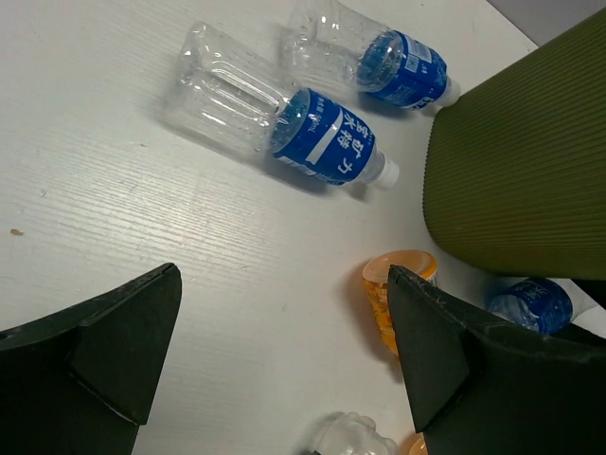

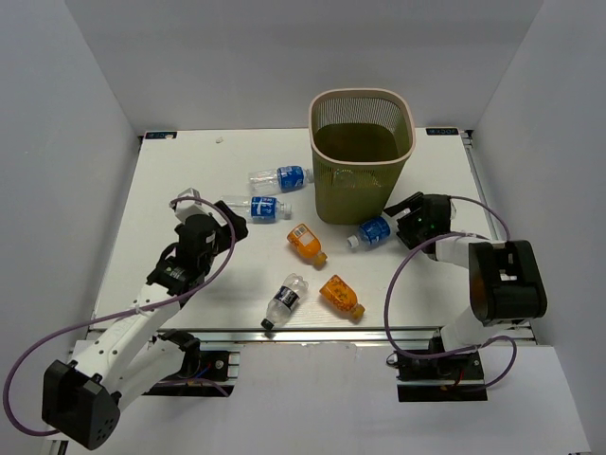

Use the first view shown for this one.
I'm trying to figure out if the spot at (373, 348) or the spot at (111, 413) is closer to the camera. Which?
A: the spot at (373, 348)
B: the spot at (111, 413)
B
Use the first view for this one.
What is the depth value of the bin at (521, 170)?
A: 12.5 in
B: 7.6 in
A
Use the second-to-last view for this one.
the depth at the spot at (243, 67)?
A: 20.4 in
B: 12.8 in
B
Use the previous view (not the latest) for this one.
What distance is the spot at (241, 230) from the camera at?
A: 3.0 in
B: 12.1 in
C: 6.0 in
B
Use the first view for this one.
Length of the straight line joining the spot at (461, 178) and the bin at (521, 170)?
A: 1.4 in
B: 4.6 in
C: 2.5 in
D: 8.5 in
C
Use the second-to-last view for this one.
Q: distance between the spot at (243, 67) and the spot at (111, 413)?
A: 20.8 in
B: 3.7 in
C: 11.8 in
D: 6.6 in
C
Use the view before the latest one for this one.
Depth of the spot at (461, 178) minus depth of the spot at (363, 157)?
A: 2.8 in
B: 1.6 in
A
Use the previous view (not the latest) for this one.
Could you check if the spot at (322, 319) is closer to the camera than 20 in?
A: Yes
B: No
A
